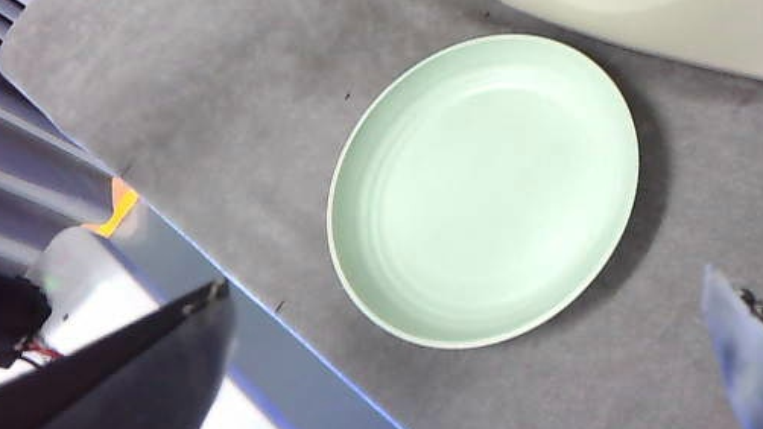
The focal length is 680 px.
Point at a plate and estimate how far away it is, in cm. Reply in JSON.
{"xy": [488, 190], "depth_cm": 42.0}
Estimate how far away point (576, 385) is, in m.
0.355
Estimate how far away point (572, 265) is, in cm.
37.3
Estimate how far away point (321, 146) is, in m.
0.502
